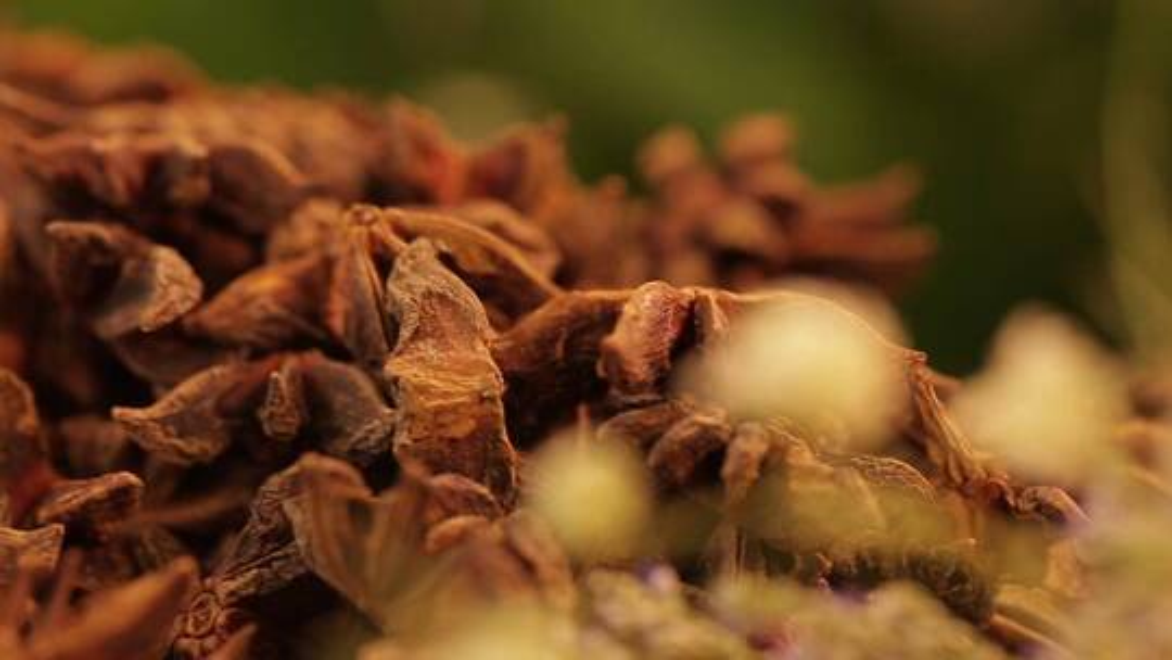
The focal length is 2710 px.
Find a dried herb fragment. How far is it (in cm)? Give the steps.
Pixel: (446, 376)
Endpoints: (411, 244), (504, 500)
Size in pixels = √((504 - 411)² + (500 - 244)²) = 272 px
Actual size ≈ 1.3 cm
Depth = focal length × actual size / size in pixels = 2710 × 1.3 / 272 = 13.0 cm
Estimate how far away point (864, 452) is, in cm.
12.6
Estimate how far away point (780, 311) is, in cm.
12.5
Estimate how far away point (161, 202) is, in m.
0.150
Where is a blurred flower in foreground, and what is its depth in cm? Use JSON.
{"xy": [806, 372], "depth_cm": 11.9}
